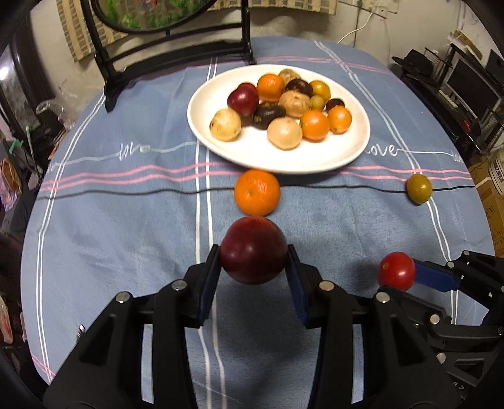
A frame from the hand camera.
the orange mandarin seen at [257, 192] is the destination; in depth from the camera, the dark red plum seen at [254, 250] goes farther
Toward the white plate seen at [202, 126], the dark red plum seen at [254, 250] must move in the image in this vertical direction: up.
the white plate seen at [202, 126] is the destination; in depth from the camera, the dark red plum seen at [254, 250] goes farther
